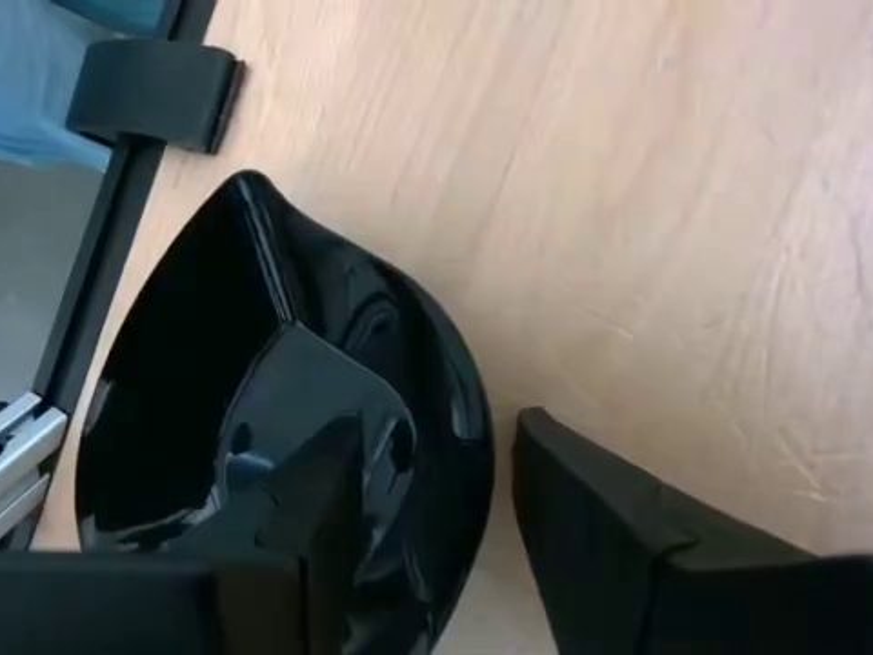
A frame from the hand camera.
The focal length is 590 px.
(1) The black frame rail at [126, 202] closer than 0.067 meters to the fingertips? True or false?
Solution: False
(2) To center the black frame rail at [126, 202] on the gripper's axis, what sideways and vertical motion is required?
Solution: Left by 0.078 meters, up by 0.032 meters
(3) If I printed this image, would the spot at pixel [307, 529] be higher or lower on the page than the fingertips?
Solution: Lower
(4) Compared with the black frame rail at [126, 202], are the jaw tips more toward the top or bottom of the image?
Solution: Bottom
